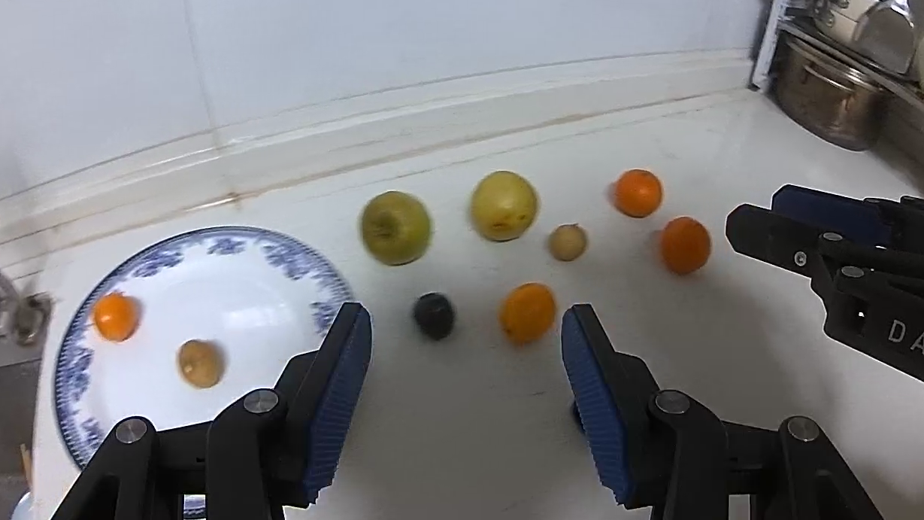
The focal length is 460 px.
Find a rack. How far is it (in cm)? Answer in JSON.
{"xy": [767, 42], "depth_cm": 53.7}
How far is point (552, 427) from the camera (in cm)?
22.0
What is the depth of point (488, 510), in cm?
18.3
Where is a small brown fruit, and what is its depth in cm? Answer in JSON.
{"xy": [201, 363], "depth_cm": 21.3}
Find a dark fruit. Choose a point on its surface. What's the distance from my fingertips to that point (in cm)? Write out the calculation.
Where the fingertips would meet: at (464, 316), depth ≈ 13.1 cm
Dark fruit: at (434, 314), depth ≈ 25.8 cm
Forward = object depth − fingertip depth = 25.8 − 13.1 = 12.7 cm
Right of the fingertips ≈ -1.7 cm
Down from the fingertips ≈ 3.3 cm
Total distance = √(forward² + right² + down²) = √(12.7² + (-1.7)² + 3.3²) = 13.2 cm
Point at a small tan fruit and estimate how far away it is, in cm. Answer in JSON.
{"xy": [568, 243], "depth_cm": 30.8}
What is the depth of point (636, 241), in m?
0.338
